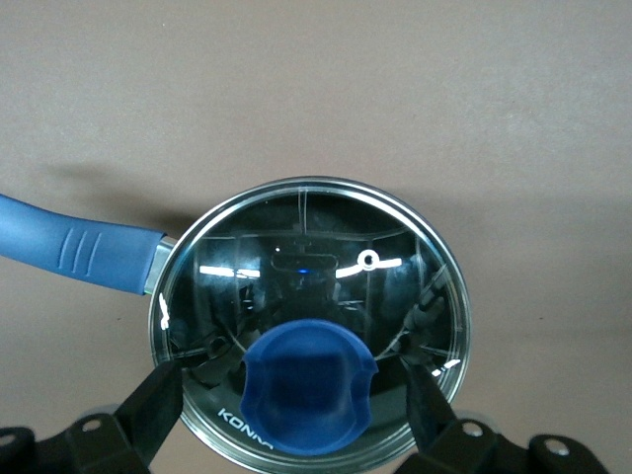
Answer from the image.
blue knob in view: Yes.
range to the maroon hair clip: No maroon hair clip in this image.
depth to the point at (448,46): 25.7 cm.
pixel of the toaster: Can't see any toaster.
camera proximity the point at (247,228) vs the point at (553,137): The point at (247,228).
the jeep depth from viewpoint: Not in view.
